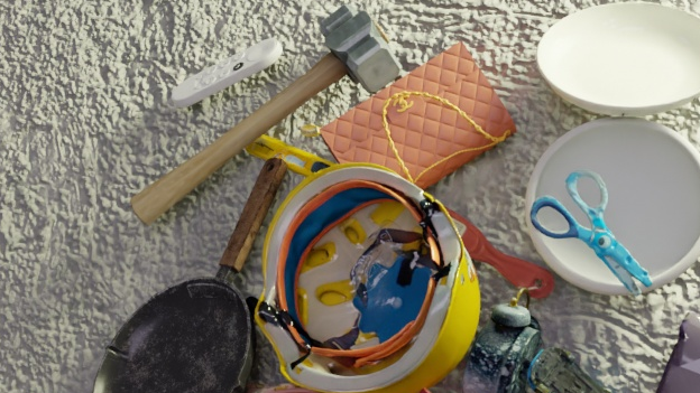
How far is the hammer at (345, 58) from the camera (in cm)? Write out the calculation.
Edge pixels: (132, 203), (384, 35)
Actual size parallel to the image plane: about 31.9 cm
Apparent size = sqrt((384 - 132)^2 + (203 - 35)^2) = 303 px
Focal length: about 1030 px
Depth = focal length * actual size / apparent size = 1030 * 31.9 / 303 = 108.4 cm
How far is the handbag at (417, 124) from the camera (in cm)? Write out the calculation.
Edge pixels: (335, 160), (479, 67)
Actual size parallel to the image plane: about 17.6 cm
Apparent size = sqrt((479 - 335)^2 + (160 - 67)^2) = 171 px
Depth = focal length * actual size / apparent size = 1030 * 17.6 / 171 = 106.0 cm
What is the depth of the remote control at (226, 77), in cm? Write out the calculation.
Edge pixels: (169, 102), (282, 45)
Actual size parallel to the image plane: about 13.9 cm
Apparent size = sqrt((282 - 169)^2 + (102 - 45)^2) = 127 px
Depth = focal length * actual size / apparent size = 1030 * 13.9 / 127 = 112.7 cm
